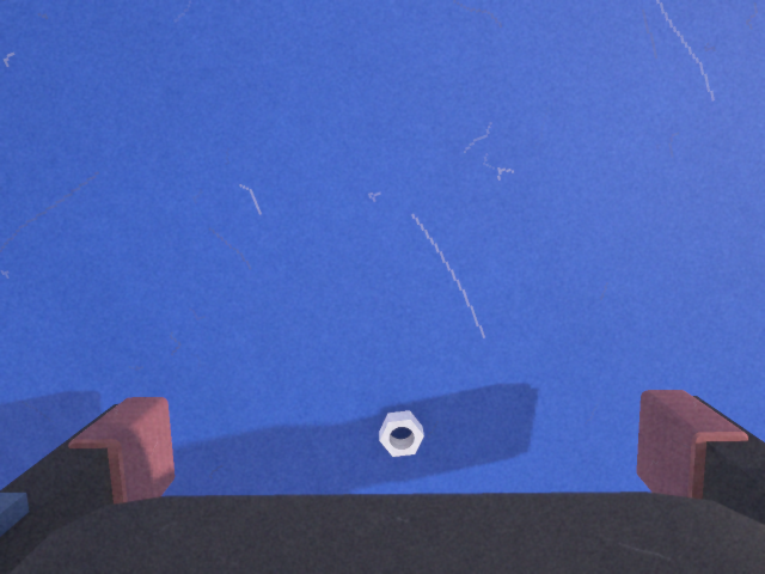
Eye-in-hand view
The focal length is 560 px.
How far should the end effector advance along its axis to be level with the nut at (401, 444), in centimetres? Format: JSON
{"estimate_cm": 1.8}
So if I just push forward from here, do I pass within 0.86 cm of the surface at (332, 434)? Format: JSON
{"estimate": false}
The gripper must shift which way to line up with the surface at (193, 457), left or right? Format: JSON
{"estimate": "left"}
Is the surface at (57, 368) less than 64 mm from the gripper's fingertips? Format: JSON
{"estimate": false}
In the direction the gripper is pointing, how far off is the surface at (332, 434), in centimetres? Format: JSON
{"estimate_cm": 2.0}
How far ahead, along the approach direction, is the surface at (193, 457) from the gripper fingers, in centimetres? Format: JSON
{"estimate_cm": 1.9}
